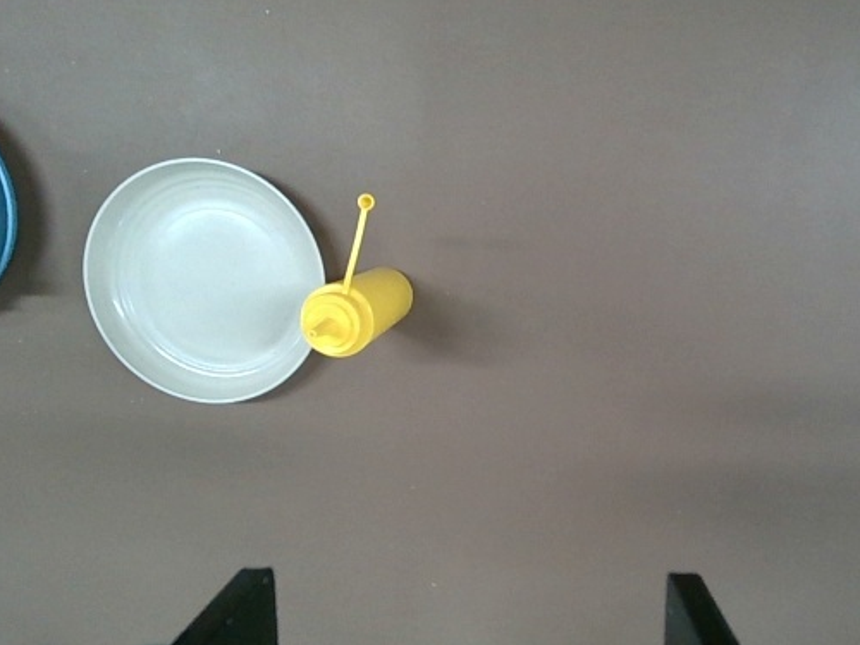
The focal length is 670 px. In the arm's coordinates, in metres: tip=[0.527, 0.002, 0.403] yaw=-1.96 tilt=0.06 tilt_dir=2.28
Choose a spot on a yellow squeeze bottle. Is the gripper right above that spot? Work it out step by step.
Yellow squeeze bottle: pixel (350, 312)
Going straight down, the gripper lands at: (515, 336)
Error right in the image ~ -0.097 m
Error up in the image ~ 0.040 m
Image right, in the arm's axes = (cos(yaw), sin(yaw)) = (cos(-1.96), sin(-1.96)) = (-0.379, -0.925)
Image up, in the arm's axes = (-sin(yaw), cos(yaw)) = (0.925, -0.379)
Move = error right * image right + error up * image up = -0.097 * (-0.379, -0.925) + 0.040 * (0.925, -0.379) = (0.074, 0.075) m
Target = tip + move = (0.527, 0.002) + (0.074, 0.075) = (0.601, 0.077) m
Distance to move = sqrt(0.074**2 + 0.075**2) = 0.105 m
Lined up (within 0.02 m)? 0.105 >= 0.02, so no
